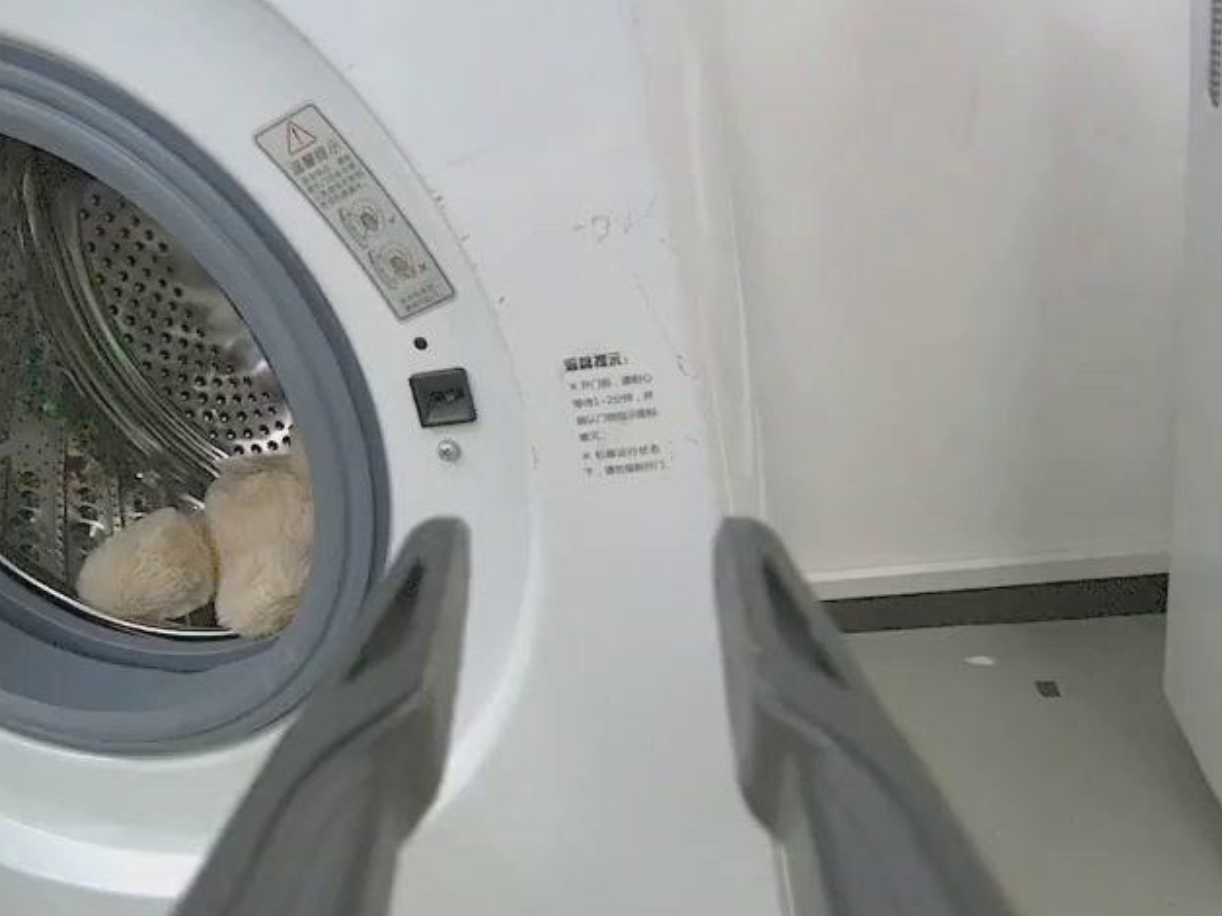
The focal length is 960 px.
If a hook dragged the fluffy cream-beige plush toy horizontally until it lined up with the picture's centre, would it move right or left?
a: left
b: right
Answer: b: right
If one sentence says the fluffy cream-beige plush toy is not left of centre and another says the fluffy cream-beige plush toy is not right of centre, which sentence is correct, the second or the first?
a: the first
b: the second
Answer: b: the second
